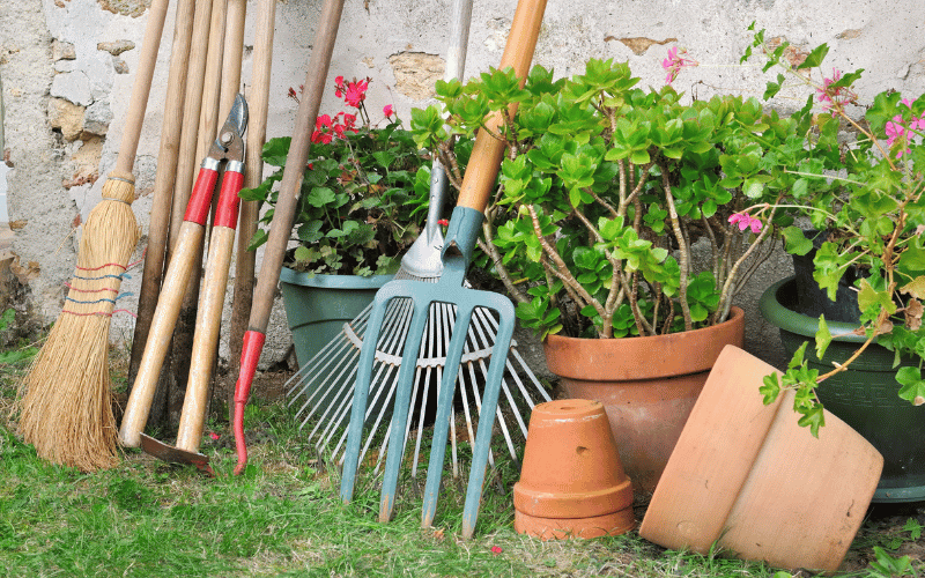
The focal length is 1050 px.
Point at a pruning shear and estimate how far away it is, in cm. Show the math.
Pixel: (206, 303)
Opposite edges: (157, 456), (237, 95)
Apparent span = sqrt((237 - 157)^2 + (456 - 95)^2) = 370 px
Actual span ≈ 58.2 cm
Distance = focal length * actual span / apparent span = 1050 * 58.2 / 370 = 165.2 cm
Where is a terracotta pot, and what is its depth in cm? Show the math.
Pixel: (762, 476)
Opposite edges: (674, 451), (866, 509)
Apparent span = sqrt((866 - 674)^2 + (509 - 451)^2) = 201 px
Actual span ≈ 24.6 cm
Distance = focal length * actual span / apparent span = 1050 * 24.6 / 201 = 128.5 cm
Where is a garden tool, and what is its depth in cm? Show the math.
Pixel: (207, 324)
Opposite edges: (183, 462), (242, 98)
Apparent span = sqrt((242 - 183)^2 + (462 - 98)^2) = 369 px
Actual span ≈ 57.8 cm
Distance = focal length * actual span / apparent span = 1050 * 57.8 / 369 = 164.5 cm
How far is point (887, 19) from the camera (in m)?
1.733
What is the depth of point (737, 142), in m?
1.402
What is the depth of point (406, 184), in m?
1.765
